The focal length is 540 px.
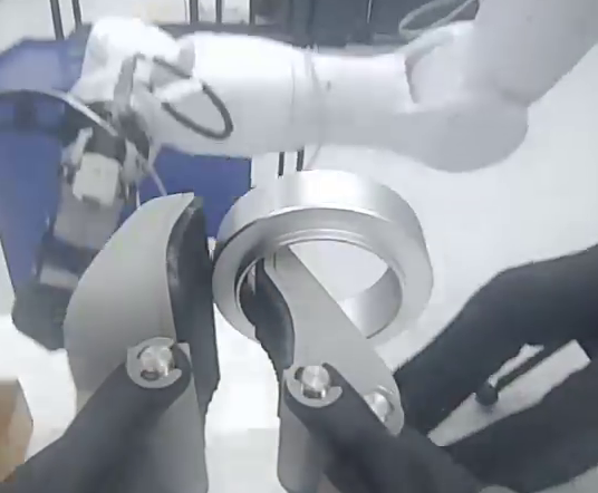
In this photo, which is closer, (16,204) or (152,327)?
(152,327)

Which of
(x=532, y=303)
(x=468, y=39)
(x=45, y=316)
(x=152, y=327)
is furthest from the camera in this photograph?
(x=532, y=303)

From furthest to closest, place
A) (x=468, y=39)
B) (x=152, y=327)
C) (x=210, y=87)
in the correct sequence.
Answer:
(x=468, y=39), (x=210, y=87), (x=152, y=327)

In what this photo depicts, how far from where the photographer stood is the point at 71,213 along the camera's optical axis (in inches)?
13.56

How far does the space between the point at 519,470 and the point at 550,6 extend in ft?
2.80

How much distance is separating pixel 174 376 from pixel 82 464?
21 mm

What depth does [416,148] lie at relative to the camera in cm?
49.8

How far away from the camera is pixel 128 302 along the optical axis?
0.341 ft

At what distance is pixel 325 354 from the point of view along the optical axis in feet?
0.34

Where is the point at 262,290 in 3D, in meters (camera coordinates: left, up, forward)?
(0.009, -0.010, 0.125)

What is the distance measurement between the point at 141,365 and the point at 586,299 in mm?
1132

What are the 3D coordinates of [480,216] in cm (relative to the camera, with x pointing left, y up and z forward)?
(-80.5, 13.2, 246.9)

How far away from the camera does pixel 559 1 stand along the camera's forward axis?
0.38 metres

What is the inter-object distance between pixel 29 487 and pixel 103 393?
0.02m

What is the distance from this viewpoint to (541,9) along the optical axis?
388 mm

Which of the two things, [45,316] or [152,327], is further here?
[45,316]

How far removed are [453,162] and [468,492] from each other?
45.7 cm

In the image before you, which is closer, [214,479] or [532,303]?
[214,479]

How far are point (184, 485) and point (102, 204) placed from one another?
0.29 m

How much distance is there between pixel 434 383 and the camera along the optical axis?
1173 mm

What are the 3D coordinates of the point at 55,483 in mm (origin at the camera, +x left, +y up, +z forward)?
(35, -34, 73)

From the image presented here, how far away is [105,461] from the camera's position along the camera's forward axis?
7.7 centimetres

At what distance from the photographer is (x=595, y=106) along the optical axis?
383.1cm
